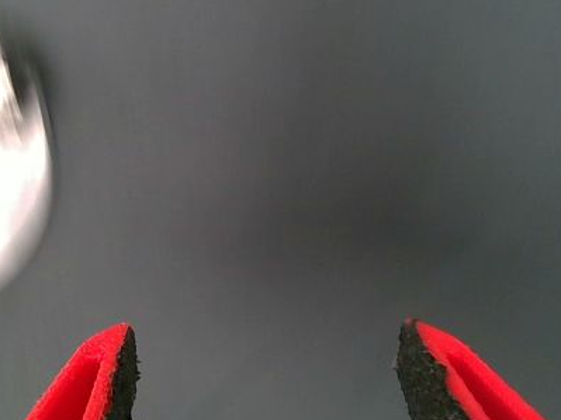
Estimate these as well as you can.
Input: How far is the point at (373, 347) from where the picture was taken? Give it in centimetres.
Output: The point at (373, 347) sits about 24.4 cm away.
Input: How far is the point at (475, 103) from where the picture was taken? Give it in centimetres.
Output: The point at (475, 103) sits about 20.6 cm away.
Input: How far is the point at (34, 44) from where the picture was taken? Give it in centimetres.
Output: The point at (34, 44) sits about 17.6 cm away.
Input: How far is the point at (260, 28) from where the picture was taken? Give it in centimetres.
Output: The point at (260, 28) sits about 18.5 cm away.
